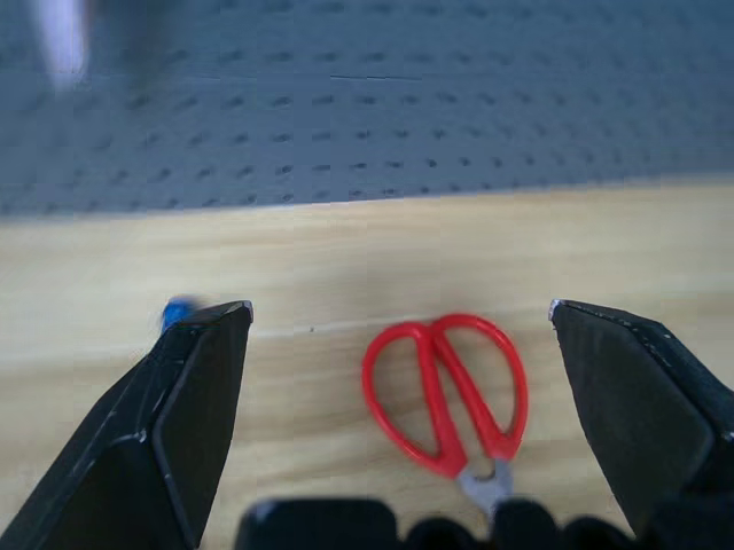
What's the depth to the scissors at x=432, y=391 in centimeters? Roughly is fine. Return JSON.
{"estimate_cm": 23}
Give the depth of the spot at x=342, y=432 relative to the camera. In centimeters, please. Roughly is fine. Return JSON.
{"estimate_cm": 22}
what depth is the spot at x=103, y=421 at
In centimeters, please. Roughly is fine. Return JSON.
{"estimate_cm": 6}
